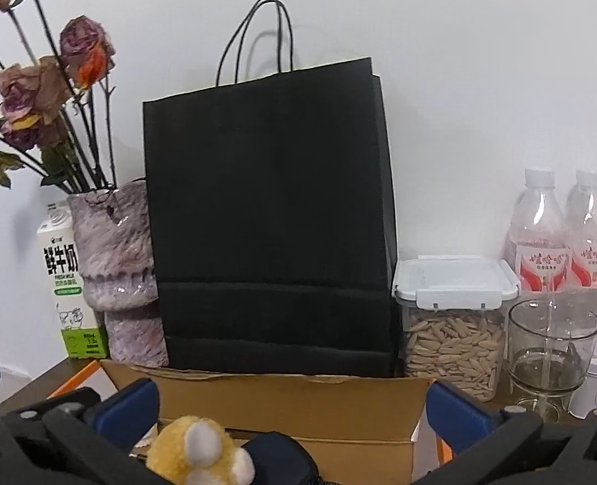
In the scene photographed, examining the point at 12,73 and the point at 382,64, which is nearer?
the point at 12,73

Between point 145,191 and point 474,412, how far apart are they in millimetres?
446

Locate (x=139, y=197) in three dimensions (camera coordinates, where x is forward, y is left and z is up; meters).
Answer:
(0.459, 0.187, 0.056)

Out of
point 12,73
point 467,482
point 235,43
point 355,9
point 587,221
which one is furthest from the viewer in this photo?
point 235,43

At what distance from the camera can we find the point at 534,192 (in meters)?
0.372

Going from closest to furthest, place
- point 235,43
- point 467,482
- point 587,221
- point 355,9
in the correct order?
point 467,482, point 587,221, point 355,9, point 235,43

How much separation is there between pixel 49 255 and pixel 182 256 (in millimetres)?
249

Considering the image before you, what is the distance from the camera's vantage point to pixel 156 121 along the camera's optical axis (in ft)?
1.344

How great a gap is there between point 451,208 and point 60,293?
0.539m

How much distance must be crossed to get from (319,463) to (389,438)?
0.217ft

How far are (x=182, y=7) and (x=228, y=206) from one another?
30.6cm

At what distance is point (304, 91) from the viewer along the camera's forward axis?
0.351 meters

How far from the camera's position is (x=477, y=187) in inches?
16.80

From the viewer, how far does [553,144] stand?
38.6 cm

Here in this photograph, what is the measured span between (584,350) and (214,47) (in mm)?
539

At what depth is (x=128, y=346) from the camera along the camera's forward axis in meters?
0.487

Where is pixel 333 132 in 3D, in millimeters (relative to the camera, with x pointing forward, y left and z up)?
(346, -30, 96)

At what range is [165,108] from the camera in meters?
0.405

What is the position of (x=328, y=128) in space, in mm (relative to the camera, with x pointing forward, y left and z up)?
(348, -26, 99)

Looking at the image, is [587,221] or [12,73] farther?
[587,221]

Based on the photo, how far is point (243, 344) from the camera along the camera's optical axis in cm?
42.7

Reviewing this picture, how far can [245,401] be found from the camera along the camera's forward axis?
35.1cm

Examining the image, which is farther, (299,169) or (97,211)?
(97,211)
